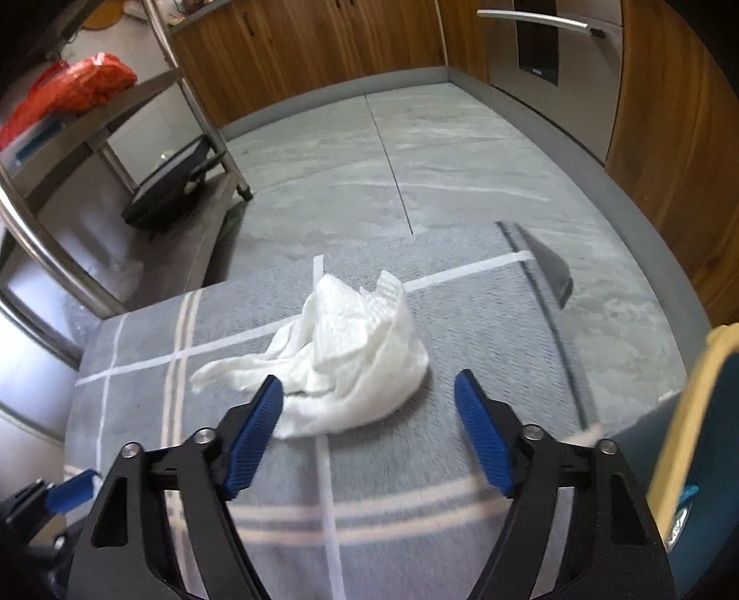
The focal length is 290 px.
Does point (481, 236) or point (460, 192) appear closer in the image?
point (481, 236)

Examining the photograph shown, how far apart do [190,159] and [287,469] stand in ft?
2.186

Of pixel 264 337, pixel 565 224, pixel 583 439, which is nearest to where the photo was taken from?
pixel 583 439

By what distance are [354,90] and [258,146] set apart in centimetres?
54.3

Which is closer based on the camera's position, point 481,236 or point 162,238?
point 481,236

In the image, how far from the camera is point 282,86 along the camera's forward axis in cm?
100.6

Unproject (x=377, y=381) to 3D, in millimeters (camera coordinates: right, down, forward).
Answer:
(3, 31, 113)

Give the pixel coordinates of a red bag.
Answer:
[79,88]

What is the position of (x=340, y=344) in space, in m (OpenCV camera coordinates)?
(-0.012, 0.016, 0.115)

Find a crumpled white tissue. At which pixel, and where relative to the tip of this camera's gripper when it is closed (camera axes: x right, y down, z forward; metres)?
(337, 365), offset (-0.014, -0.012, -0.016)

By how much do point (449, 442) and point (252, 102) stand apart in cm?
153.6

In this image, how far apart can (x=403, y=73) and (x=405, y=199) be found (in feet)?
3.222

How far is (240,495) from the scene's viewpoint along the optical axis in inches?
4.80

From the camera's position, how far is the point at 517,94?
58.3 centimetres

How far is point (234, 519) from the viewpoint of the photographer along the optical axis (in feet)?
0.372

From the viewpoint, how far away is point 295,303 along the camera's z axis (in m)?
0.183

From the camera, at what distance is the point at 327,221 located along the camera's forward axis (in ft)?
1.923

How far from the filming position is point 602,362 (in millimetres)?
308

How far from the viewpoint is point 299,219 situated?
614mm
